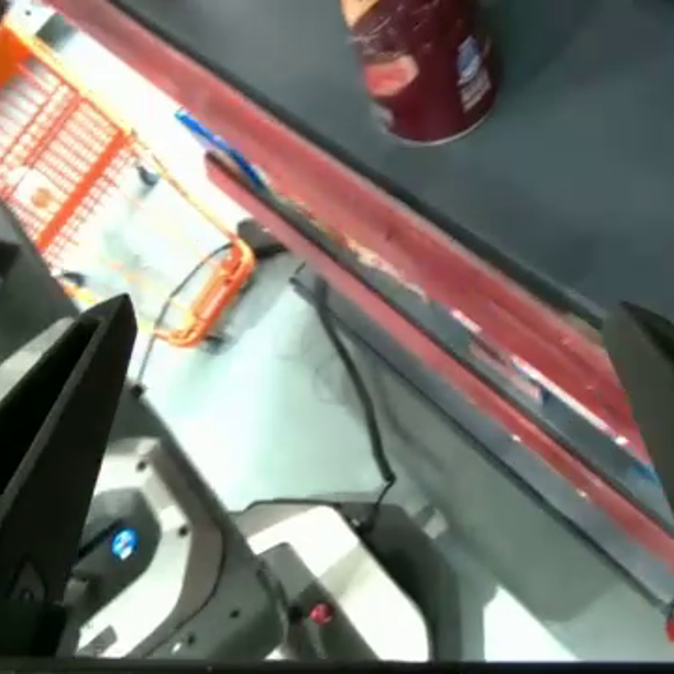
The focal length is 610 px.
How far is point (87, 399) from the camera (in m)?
0.100
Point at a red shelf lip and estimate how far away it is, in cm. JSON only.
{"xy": [315, 178], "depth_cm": 35.8}
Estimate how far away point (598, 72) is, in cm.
29.7
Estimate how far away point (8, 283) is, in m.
0.532
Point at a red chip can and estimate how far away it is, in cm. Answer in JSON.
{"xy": [422, 40], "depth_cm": 26.9}
